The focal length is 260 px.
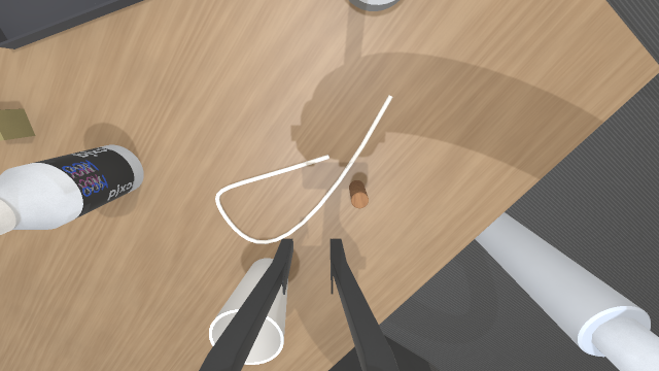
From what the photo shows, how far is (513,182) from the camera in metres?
0.290

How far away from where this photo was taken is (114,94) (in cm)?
26.4

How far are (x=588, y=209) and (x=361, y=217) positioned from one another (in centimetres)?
122.3

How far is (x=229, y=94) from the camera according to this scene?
262 millimetres

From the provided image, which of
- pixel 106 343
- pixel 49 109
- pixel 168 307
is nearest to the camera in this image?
pixel 49 109

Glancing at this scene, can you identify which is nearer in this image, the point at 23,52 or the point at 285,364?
the point at 23,52

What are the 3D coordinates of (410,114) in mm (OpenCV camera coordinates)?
(84, -73, 266)

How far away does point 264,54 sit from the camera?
24.9 cm

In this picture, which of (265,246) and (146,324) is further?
(146,324)

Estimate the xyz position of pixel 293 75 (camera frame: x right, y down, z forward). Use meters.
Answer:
(-0.035, -0.109, 0.255)

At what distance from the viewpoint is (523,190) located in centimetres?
29.3

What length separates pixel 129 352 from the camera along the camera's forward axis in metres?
0.392

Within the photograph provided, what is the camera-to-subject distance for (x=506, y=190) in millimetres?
293

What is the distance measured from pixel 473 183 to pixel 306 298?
10.10 inches

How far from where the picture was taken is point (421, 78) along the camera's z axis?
0.255 metres

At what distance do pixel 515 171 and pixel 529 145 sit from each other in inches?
1.18

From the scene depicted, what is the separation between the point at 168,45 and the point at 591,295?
59.5cm
